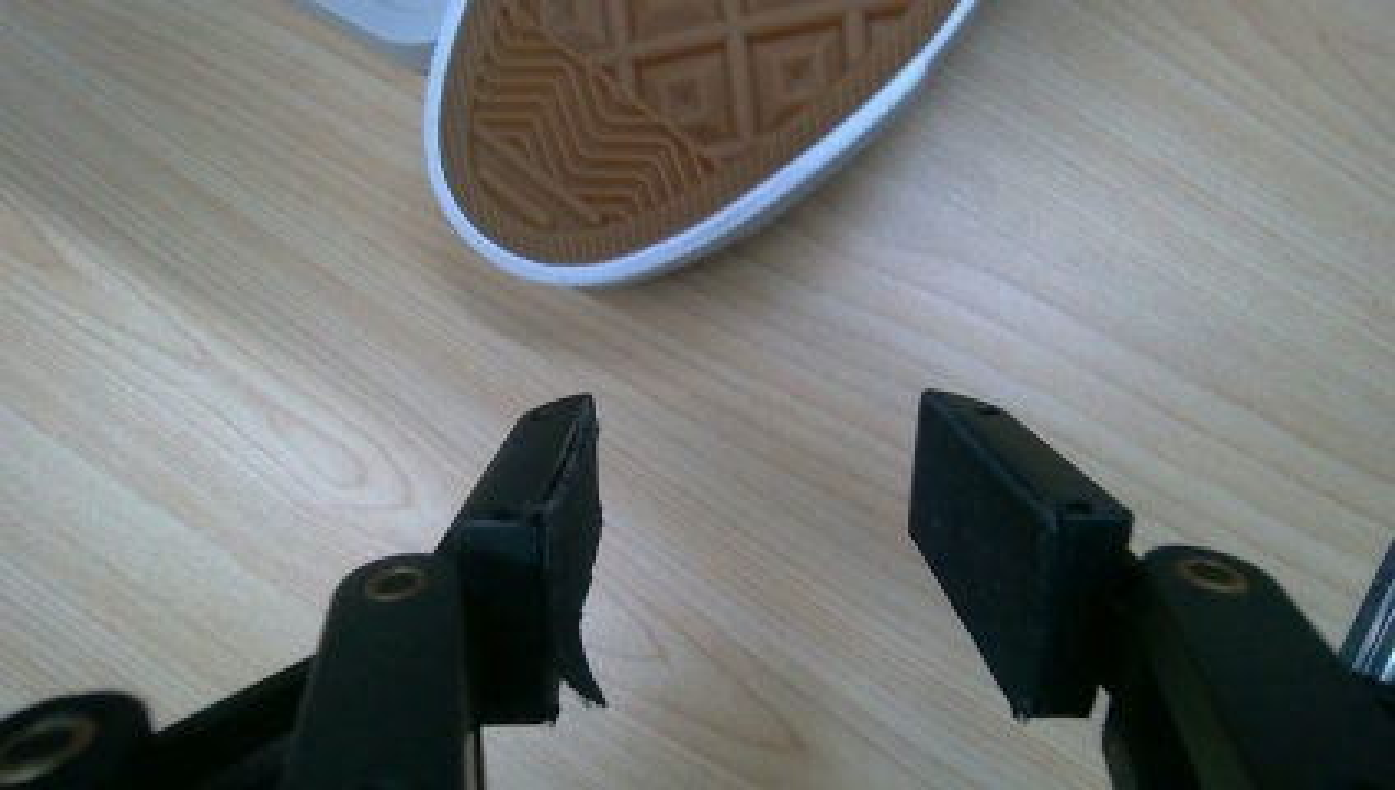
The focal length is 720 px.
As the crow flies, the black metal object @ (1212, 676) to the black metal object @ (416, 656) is 79 millimeters.
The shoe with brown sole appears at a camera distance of 155 millimeters.
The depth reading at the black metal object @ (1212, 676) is 69 millimeters.
